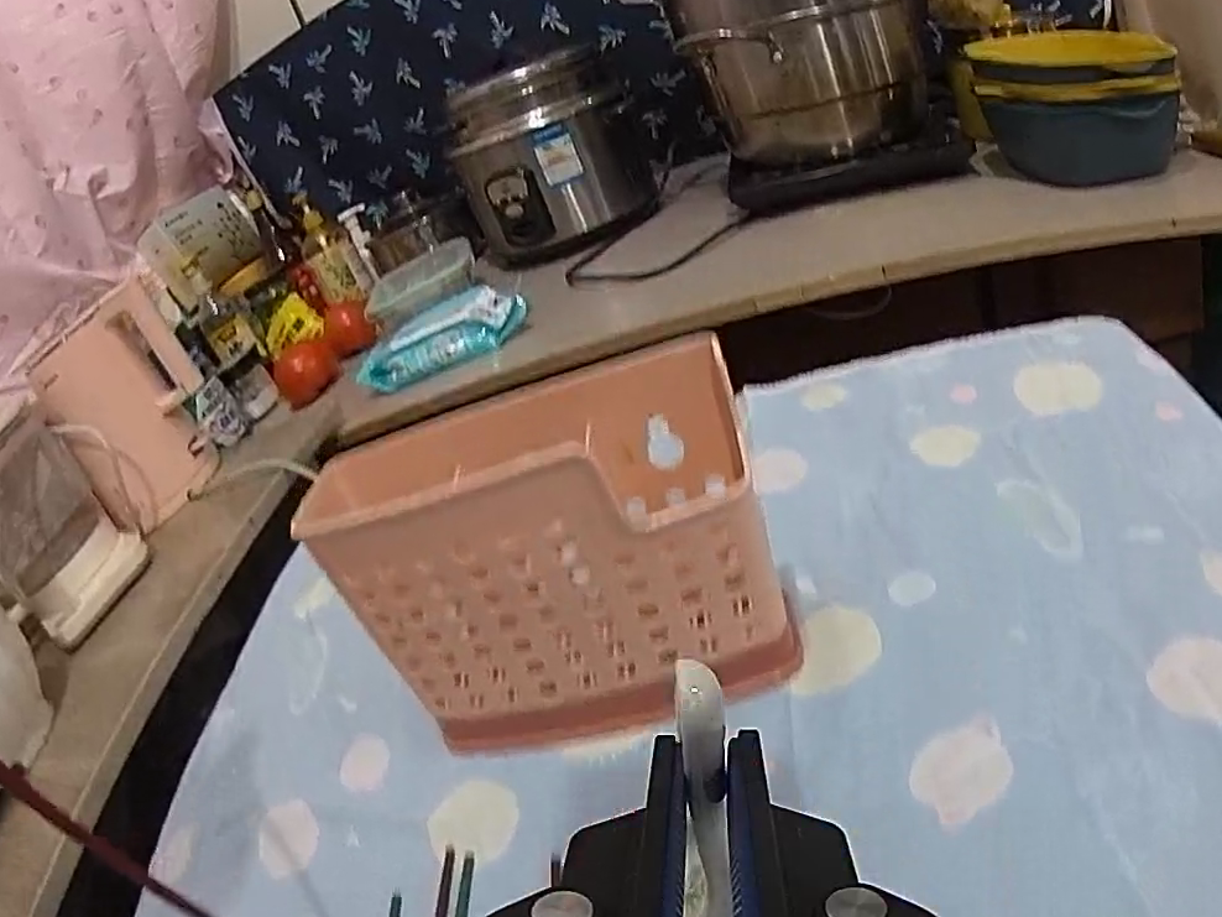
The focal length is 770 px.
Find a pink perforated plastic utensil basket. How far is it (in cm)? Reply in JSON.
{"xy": [533, 551], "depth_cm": 28.7}
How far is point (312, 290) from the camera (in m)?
1.033
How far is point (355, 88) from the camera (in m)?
0.982
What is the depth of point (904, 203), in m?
0.713
